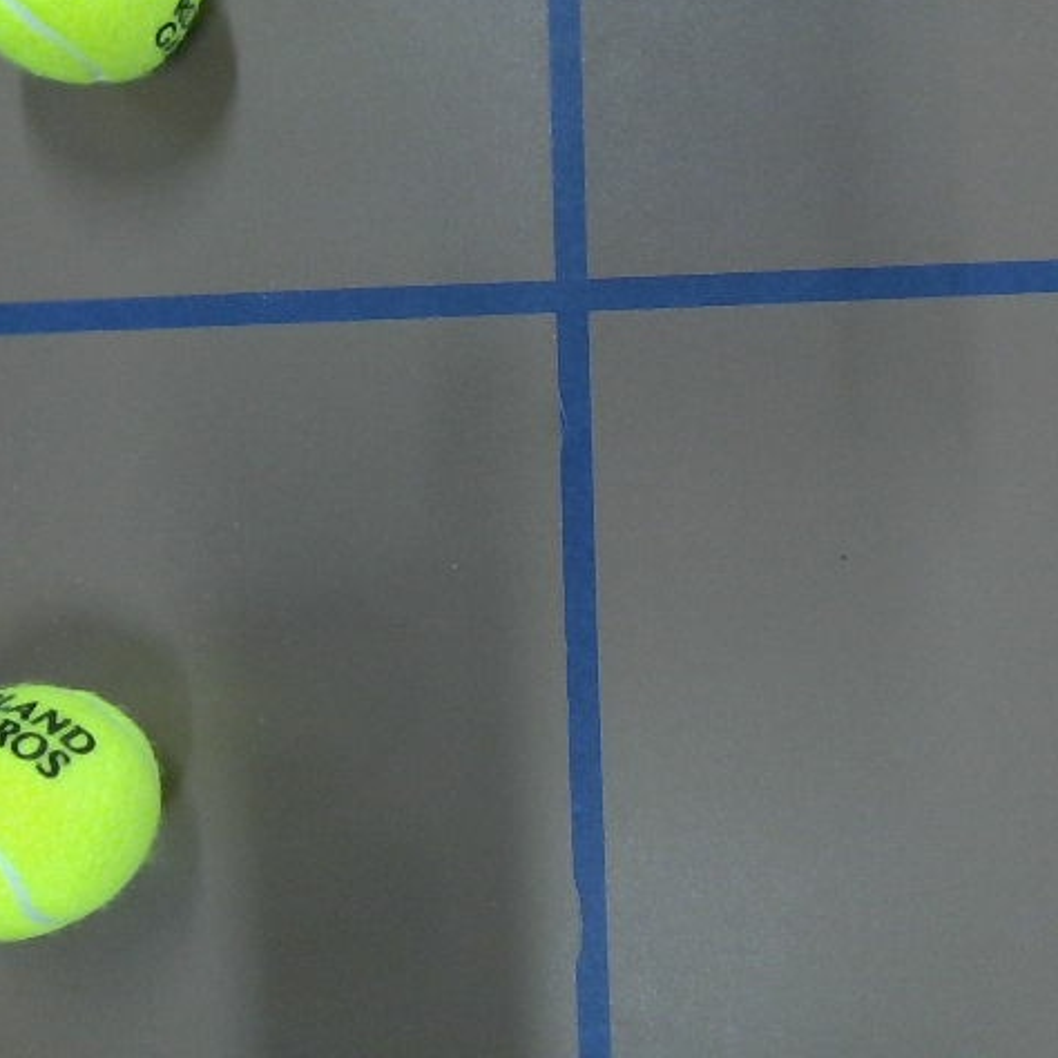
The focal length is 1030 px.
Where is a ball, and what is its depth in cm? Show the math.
Pixel: (41, 777)
Opposite edges: (42, 686), (42, 934)
Span in the image = 934 - 686 = 248 px
True span ≈ 6.6 cm
Distance = focal length × true span / span in the image = 1030 × 6.6 / 248 = 27.4 cm
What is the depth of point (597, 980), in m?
0.322
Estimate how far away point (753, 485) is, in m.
0.320
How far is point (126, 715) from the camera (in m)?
0.303
